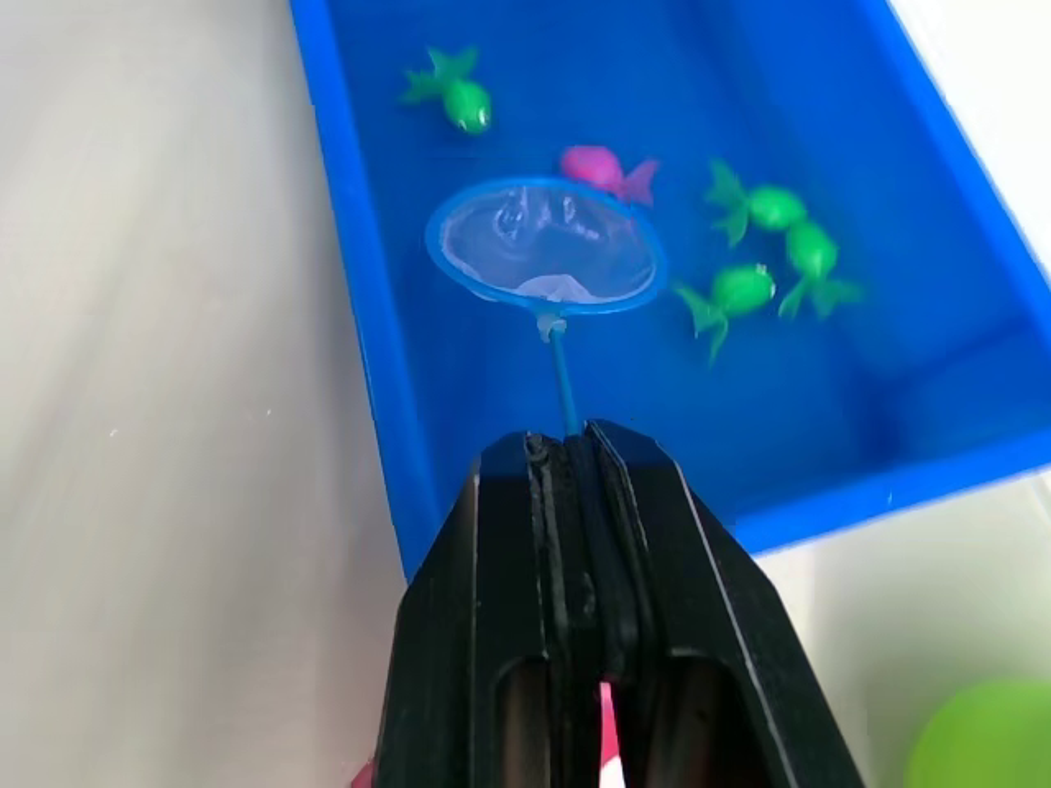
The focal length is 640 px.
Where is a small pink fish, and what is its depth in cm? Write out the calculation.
Position in the image: (593, 164)
Endpoints: (560, 160), (649, 184)
Apparent span = sqrt((649 - 560)^2 + (184 - 160)^2) = 92 px
True span: about 3.4 cm
Distance from the camera = focal length * true span / apparent span = 640 * 3.4 / 92 = 23.7 cm
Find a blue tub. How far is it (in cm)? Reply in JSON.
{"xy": [907, 401], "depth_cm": 21.4}
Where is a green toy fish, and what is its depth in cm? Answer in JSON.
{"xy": [775, 209], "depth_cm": 23.3}
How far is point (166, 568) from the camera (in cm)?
19.1
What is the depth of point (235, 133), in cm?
23.7
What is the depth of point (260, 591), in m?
0.19
